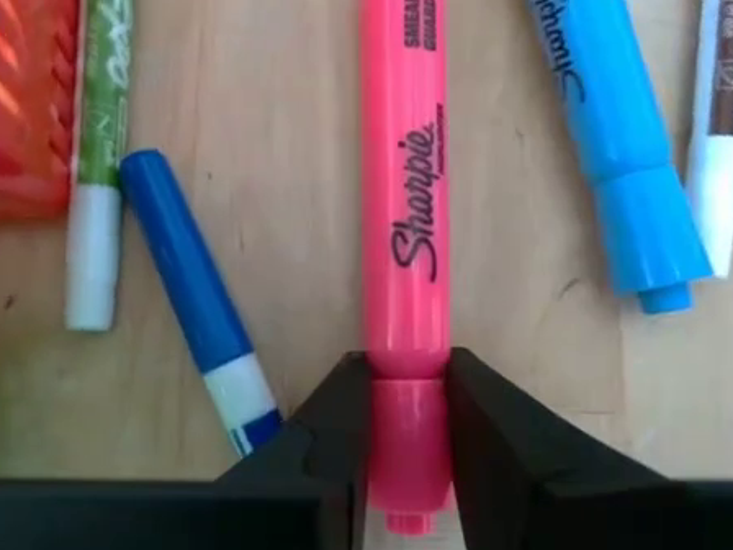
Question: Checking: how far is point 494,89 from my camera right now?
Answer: 4.9 inches.

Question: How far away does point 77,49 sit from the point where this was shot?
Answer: 4.3 inches.

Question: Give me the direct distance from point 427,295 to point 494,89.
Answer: 2.3 inches.

